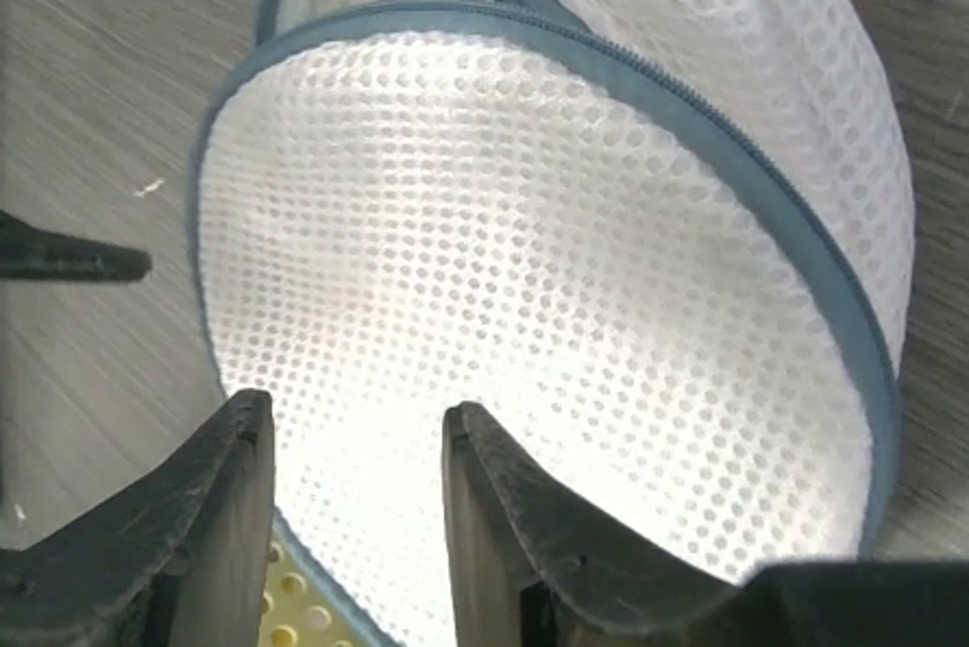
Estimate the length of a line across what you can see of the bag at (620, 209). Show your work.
Actual size ≈ 16.8 cm
Opposite edges: (219, 367), (892, 103)
Size in pixels = sqrt((892 - 219)^2 + (367 - 103)^2) = 723 px
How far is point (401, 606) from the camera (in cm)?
23.3
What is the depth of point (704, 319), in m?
0.16
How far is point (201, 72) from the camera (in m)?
0.35
